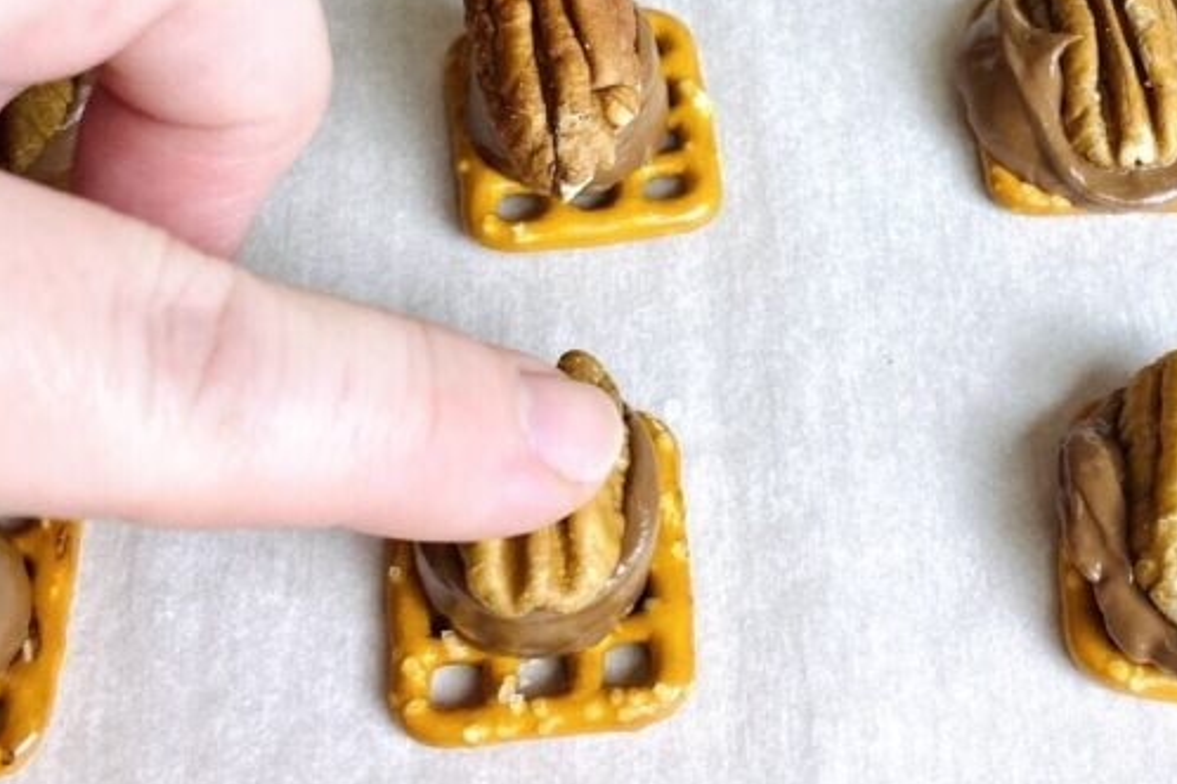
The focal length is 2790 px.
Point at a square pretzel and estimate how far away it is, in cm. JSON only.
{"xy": [573, 674], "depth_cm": 26.9}
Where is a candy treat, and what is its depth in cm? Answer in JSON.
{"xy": [551, 612], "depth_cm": 26.3}
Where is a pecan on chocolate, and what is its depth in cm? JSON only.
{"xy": [556, 50], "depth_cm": 28.5}
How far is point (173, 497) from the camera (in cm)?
21.0
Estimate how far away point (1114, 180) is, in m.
0.295
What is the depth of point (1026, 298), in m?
0.295
